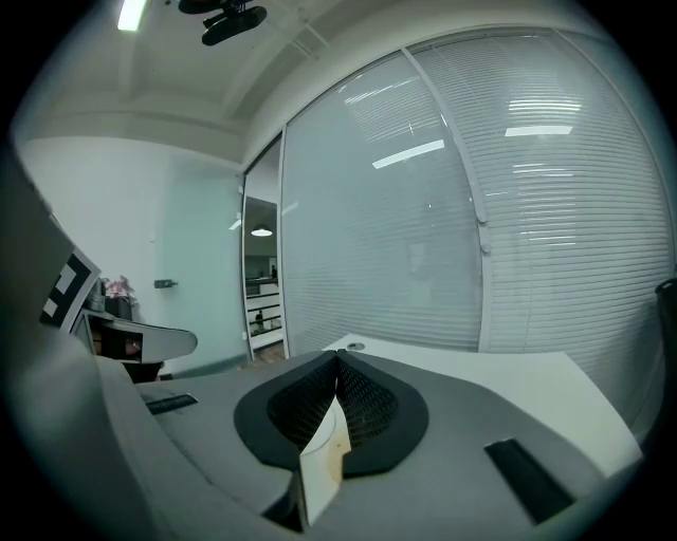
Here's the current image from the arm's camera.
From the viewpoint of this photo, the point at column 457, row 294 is 0.45 m away.
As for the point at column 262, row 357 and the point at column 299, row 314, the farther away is the point at column 262, row 357.
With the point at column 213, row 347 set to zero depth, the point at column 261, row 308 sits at 0.81 m.
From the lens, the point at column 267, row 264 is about 3.03 m away.
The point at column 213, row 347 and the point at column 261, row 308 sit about 0.88 m from each other.
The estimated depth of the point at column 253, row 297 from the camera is 2.06 m.
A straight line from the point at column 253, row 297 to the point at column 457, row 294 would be 2.28 m long.
